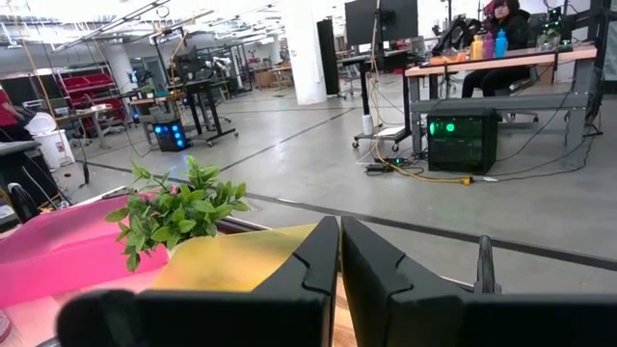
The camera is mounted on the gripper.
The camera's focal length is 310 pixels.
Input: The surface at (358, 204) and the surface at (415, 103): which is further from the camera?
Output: The surface at (415, 103).
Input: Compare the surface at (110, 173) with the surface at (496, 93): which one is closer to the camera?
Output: The surface at (496, 93).
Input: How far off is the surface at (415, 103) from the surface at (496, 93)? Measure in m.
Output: 0.78 m.
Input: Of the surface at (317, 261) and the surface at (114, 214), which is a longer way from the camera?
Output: The surface at (114, 214).
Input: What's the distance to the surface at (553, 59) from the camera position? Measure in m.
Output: 2.17 m.
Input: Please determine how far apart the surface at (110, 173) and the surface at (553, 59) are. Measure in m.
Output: 5.18 m.
